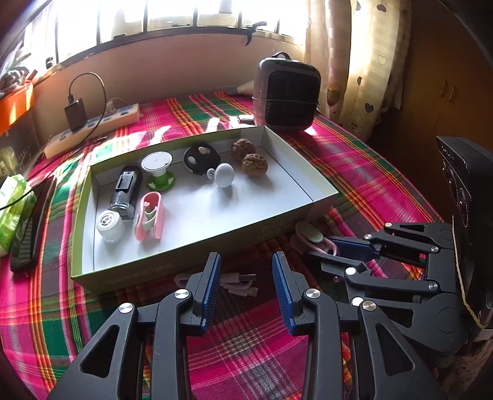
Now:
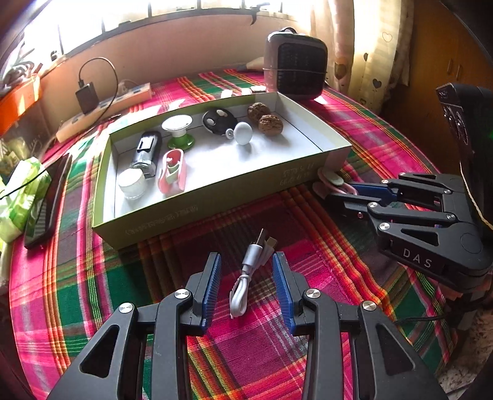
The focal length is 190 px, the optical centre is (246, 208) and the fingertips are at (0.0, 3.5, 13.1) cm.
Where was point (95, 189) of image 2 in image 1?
[75, 227]
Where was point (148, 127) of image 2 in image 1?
[129, 161]
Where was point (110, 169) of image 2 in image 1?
[90, 206]
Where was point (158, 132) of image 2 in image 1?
[139, 168]
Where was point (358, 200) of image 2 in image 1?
[336, 262]
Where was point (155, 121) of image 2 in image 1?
[136, 155]
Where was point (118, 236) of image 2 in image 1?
[96, 285]
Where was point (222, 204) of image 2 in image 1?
[197, 258]
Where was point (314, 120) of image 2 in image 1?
[300, 161]
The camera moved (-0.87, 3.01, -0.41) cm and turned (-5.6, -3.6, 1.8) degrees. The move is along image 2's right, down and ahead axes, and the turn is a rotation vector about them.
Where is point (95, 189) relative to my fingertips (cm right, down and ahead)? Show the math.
Same point in image 1: (75, 227)
Lens distortion: too large to triangulate
Depth ≈ 12.0 cm
Right of the camera ≈ -12.4 cm
Down from the camera ≈ -1.6 cm
From the fingertips = (right, down, depth) − fingertips = (-12.4, -1.6, 12.0) − (0.0, 3.5, 13.1) = (-12.4, -5.1, -1.1) cm
Is that point where the fingertips would close? no
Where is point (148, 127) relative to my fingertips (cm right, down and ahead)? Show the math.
Same point in image 1: (129, 161)
Lens distortion: too large to triangulate
Depth ≈ 19.7 cm
Right of the camera ≈ -12.1 cm
Down from the camera ≈ -10.1 cm
From the fingertips = (right, down, depth) − fingertips = (-12.1, -10.1, 19.7) − (0.0, 3.5, 13.1) = (-12.1, -13.6, 6.6) cm
Is that point where the fingertips would close? no
